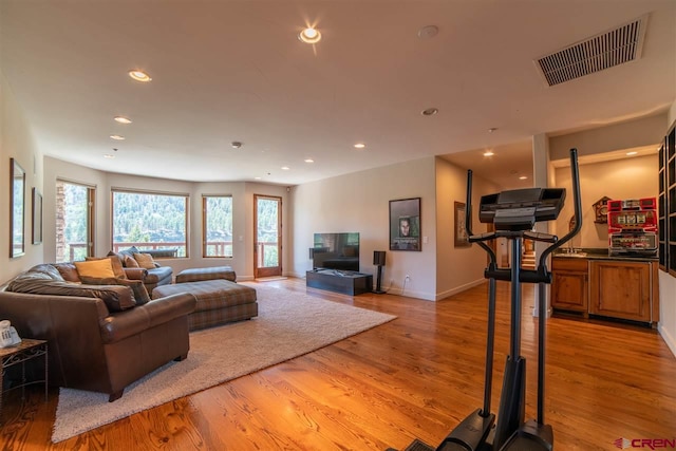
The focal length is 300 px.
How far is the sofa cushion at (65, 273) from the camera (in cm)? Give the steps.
Opposite edges: (53, 265), (80, 281)
Real span ≈ 42.5 cm
Span in pixels = sqrt((80 - 53)^2 + (281 - 265)^2) = 31 px
Depth = focal length * real span / span in pixels = 300 * 42.5 / 31 = 411.3 cm
